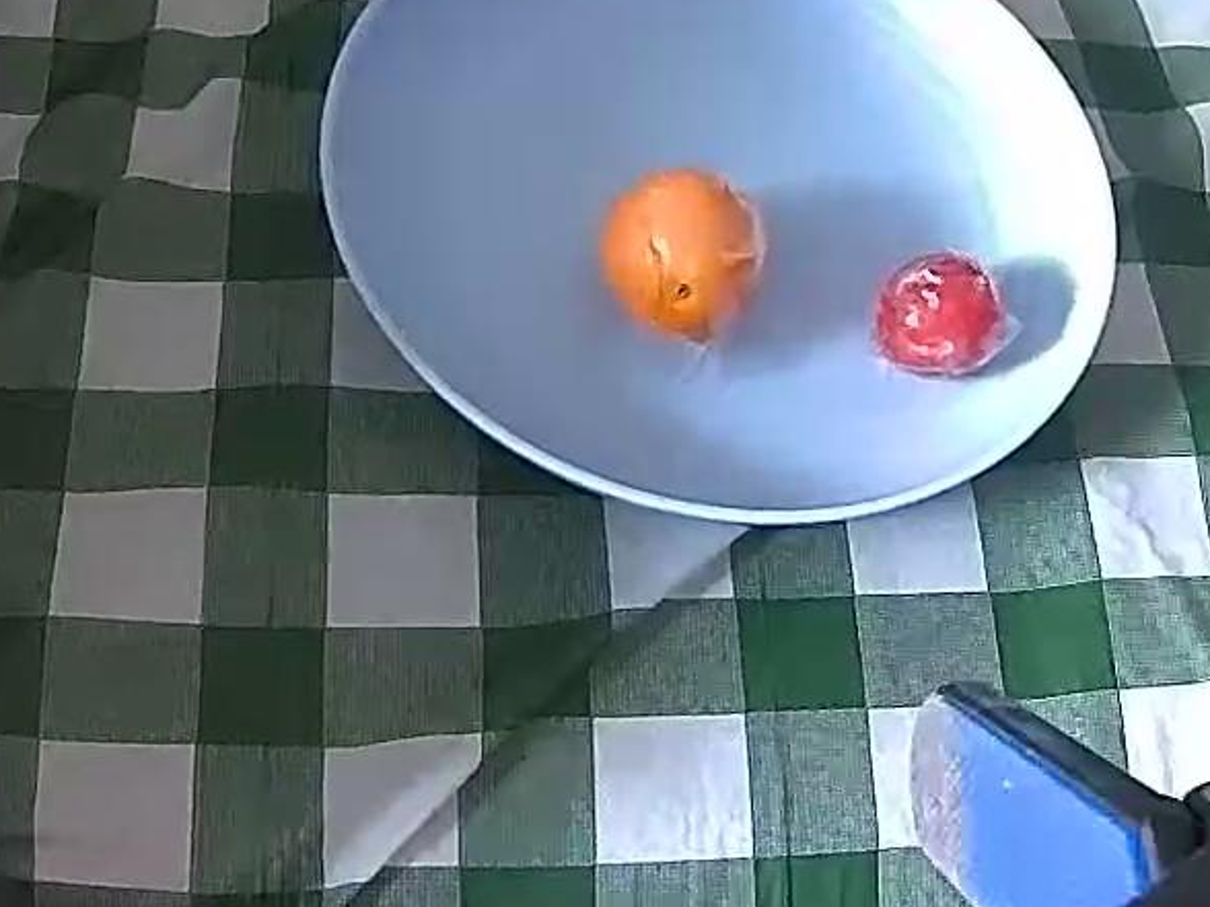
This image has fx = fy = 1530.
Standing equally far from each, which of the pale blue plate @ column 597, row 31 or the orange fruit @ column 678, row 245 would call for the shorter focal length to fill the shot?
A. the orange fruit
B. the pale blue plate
B.

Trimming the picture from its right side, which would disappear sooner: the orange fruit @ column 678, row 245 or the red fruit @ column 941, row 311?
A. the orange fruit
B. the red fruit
B.

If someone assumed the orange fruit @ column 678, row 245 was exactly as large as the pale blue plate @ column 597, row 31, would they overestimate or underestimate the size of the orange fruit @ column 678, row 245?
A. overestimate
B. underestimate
A.

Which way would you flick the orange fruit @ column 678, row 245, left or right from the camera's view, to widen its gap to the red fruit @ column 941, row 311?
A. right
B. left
B.

